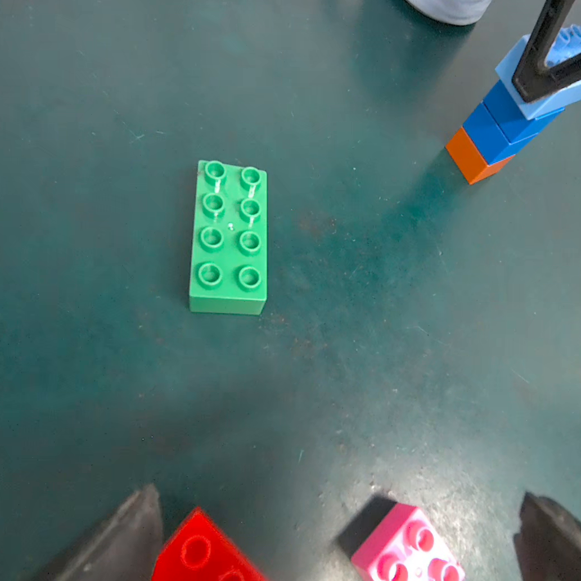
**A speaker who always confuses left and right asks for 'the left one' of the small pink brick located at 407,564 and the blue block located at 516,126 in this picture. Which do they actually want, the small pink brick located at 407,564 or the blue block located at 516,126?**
the blue block

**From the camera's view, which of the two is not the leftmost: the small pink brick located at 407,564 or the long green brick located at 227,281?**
the small pink brick

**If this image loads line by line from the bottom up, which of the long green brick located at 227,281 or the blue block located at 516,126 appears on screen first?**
the long green brick

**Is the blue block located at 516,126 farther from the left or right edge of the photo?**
left

